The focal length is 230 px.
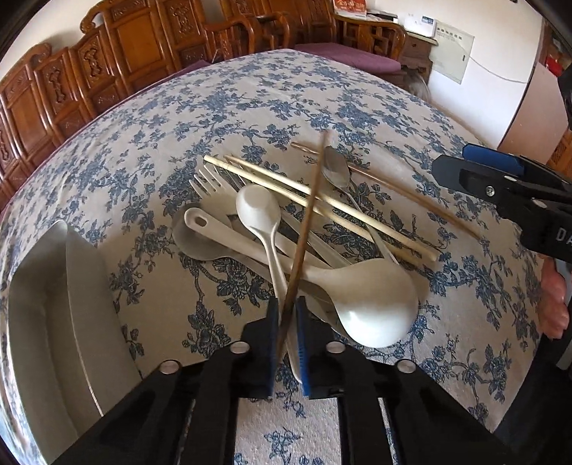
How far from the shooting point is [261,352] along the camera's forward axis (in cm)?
7.7

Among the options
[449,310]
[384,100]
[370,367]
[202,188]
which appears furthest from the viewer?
[384,100]

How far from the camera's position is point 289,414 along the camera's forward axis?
0.332 ft

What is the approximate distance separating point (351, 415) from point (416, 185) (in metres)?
0.209

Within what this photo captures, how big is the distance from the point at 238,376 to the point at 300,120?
27.1 centimetres

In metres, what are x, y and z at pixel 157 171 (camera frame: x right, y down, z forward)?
(-0.143, -0.070, 0.220)

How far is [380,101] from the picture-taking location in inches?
11.78

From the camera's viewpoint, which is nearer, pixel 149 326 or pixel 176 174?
pixel 149 326

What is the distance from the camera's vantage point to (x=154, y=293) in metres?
0.145

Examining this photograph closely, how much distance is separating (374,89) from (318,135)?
0.216 metres

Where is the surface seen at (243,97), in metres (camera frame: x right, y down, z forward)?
(-0.066, -0.210, 0.308)

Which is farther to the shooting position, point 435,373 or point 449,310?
point 449,310

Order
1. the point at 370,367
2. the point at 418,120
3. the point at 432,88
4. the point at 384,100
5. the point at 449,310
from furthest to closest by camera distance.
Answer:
the point at 432,88 → the point at 384,100 → the point at 418,120 → the point at 449,310 → the point at 370,367

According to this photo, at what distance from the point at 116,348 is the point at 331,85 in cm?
43.6

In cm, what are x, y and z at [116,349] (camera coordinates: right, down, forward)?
(-11.3, 7.5, 10.5)

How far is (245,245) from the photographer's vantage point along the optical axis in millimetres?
155

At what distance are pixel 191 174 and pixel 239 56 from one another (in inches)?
29.77

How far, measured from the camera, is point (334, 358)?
0.231ft

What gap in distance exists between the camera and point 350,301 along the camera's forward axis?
0.386ft

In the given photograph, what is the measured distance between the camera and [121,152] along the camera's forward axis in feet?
0.843

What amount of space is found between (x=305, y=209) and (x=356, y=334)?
92 millimetres

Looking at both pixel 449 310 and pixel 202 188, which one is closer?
pixel 449 310

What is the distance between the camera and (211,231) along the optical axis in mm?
156
